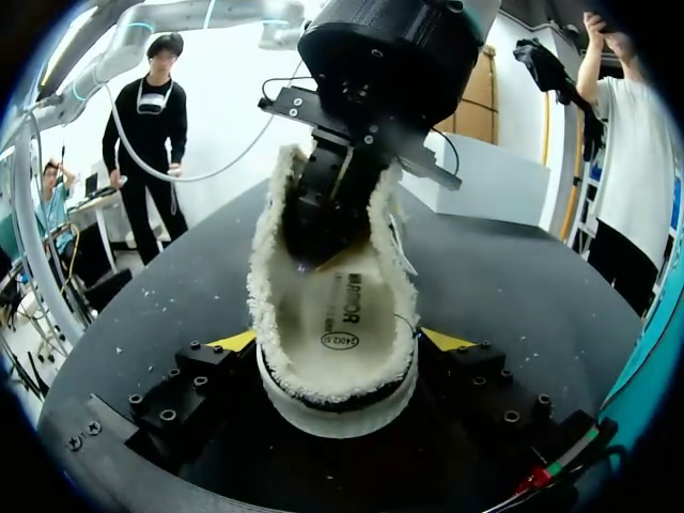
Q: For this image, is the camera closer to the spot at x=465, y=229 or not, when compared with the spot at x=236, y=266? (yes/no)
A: no
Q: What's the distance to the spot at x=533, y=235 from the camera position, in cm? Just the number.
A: 31.4
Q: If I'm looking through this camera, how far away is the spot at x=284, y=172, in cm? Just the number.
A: 12.3
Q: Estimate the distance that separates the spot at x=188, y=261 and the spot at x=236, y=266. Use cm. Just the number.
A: 6.2
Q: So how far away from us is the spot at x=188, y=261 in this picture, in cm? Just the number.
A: 19.7
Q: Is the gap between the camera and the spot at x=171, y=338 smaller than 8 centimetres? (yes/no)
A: no
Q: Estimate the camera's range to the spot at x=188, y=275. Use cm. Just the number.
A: 17.6
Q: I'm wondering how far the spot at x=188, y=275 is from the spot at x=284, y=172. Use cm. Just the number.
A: 13.9
